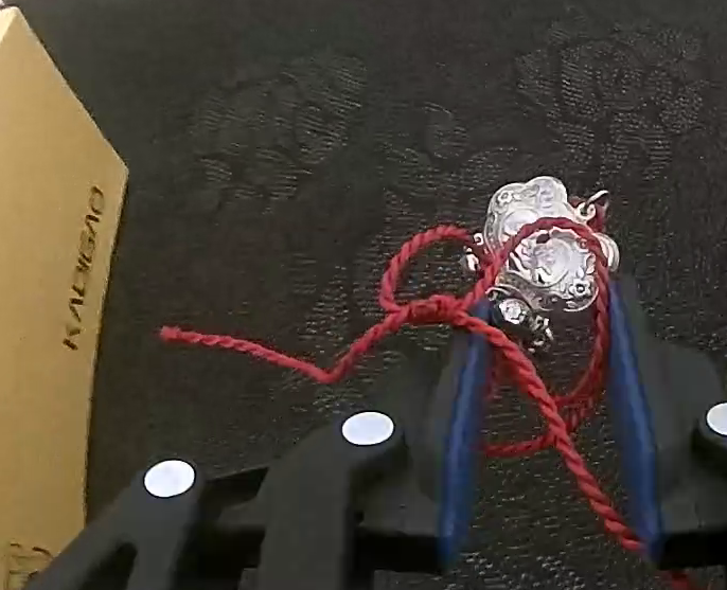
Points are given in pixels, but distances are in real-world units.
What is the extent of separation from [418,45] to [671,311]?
0.588ft

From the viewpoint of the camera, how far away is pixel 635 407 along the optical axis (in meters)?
0.08

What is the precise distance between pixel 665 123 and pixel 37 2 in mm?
438

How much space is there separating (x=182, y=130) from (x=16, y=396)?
16.2 cm

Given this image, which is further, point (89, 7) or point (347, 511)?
point (89, 7)

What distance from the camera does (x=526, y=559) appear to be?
20.2 centimetres

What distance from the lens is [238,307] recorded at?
0.27 metres

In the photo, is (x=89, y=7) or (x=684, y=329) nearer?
(x=684, y=329)

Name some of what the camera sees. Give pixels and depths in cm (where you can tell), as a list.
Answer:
- silver locket pendant [545,258]
- black patterned cloth [325,110]: 29.9 cm
- red cord [431,317]

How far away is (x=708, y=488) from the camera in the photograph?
0.07m

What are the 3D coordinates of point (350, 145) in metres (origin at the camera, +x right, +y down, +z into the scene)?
(-0.007, -0.066, 0.287)

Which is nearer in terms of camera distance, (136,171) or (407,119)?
(407,119)

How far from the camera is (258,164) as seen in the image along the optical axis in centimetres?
29.4

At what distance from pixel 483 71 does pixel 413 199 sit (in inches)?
2.99

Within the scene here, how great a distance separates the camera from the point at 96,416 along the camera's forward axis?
0.26 metres

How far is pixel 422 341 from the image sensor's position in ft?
0.79

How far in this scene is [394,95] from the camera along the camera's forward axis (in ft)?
0.96

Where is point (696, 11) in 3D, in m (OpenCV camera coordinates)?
(0.168, -0.142, 0.276)
